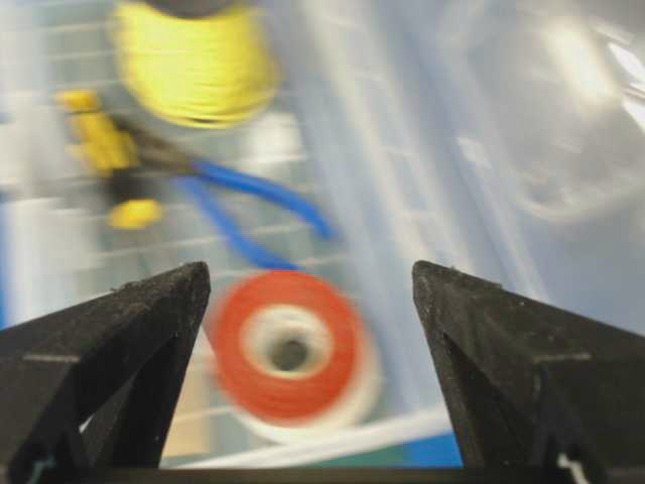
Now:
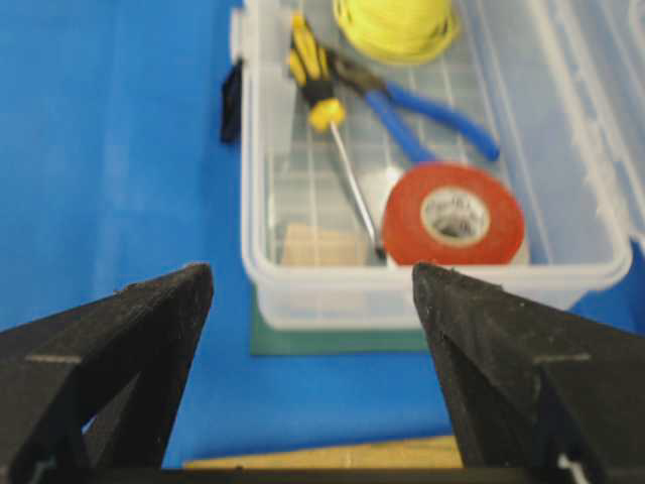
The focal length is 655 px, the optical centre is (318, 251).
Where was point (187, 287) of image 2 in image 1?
on the gripper
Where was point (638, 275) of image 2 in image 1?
hidden
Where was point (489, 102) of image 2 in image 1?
[320, 164]
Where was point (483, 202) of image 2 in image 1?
[317, 316]
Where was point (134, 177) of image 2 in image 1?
out of view
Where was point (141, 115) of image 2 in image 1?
out of view
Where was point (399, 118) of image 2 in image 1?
[221, 206]
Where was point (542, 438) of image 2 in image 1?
on the gripper
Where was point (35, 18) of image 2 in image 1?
out of view
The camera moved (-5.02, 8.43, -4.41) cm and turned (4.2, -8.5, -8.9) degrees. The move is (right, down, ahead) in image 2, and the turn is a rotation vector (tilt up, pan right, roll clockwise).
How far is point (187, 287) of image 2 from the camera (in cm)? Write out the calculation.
Same point in image 1: it moves with the camera, so can't triangulate
Depth: about 13.6 cm
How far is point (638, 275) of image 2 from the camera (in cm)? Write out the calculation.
Same point in image 1: hidden, so can't triangulate
Depth: about 38.7 cm
